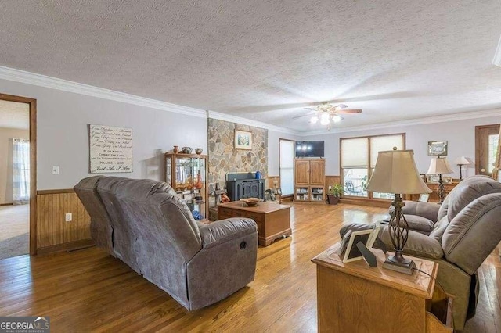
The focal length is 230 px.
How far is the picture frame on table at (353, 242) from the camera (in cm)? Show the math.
Endpoints: (376, 224), (342, 262)
True size ≈ 32.5 cm
Size in the image = √((376 - 342)² + (262 - 224)²) = 51 px
Depth = focal length · true size / size in the image = 230 · 32.5 / 51 = 146.6 cm
